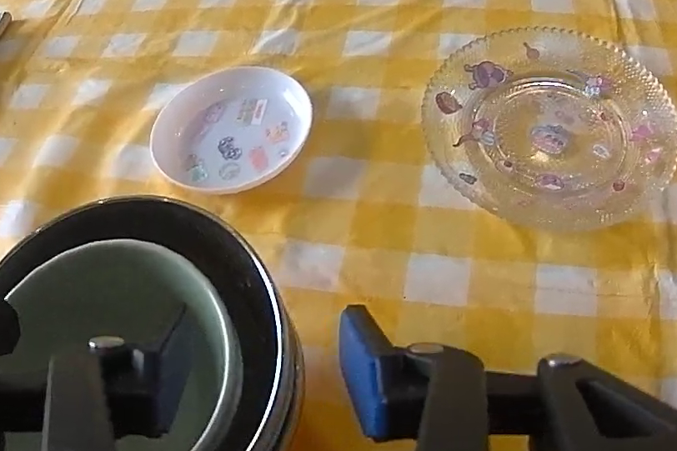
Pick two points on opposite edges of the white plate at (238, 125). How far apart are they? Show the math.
Physical span: about 9.7 cm
Opposite edges: (156, 165), (307, 95)
Span in the image = sqrt((307 - 156)^2 + (165 - 95)^2) = 166 px
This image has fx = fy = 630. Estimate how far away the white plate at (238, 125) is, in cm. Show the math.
Distance = focal length * physical span / span in the image = 630 * 9.7 / 166 = 36.8 cm
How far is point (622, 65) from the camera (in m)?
0.33
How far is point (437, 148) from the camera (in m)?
0.33
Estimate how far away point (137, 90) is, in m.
0.42
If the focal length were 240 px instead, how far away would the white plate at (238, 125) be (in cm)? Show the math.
Distance = focal length * physical span / span in the image = 240 * 9.7 / 166 = 14.0 cm
